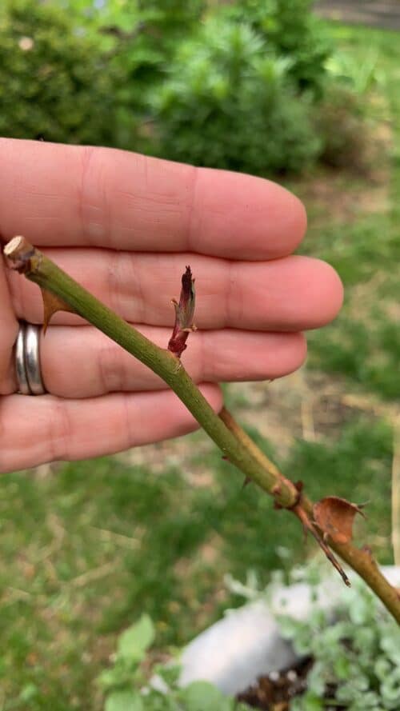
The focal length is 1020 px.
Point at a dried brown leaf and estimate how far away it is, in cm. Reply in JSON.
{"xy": [336, 517], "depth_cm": 25.1}
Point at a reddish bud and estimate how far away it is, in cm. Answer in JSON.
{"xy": [183, 315], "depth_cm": 21.7}
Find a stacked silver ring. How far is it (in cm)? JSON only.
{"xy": [29, 360], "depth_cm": 31.1}
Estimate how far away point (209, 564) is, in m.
0.44
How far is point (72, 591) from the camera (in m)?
0.43
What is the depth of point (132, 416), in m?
0.32
